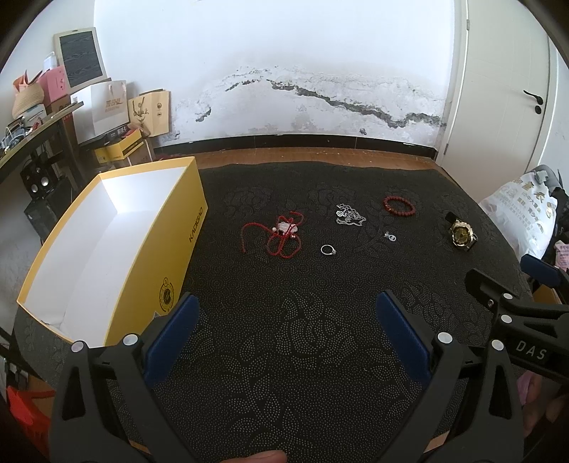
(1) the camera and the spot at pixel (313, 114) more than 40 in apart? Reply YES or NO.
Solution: YES
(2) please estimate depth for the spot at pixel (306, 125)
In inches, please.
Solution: About 59.6 in from the camera.
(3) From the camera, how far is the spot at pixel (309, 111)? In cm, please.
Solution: The spot at pixel (309, 111) sits about 143.7 cm away.
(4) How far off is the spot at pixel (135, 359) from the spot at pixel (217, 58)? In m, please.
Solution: 1.674 m or so.
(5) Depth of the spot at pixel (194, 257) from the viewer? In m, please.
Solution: The spot at pixel (194, 257) sits about 0.314 m away.
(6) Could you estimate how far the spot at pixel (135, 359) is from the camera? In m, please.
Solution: Its depth is about 0.055 m.
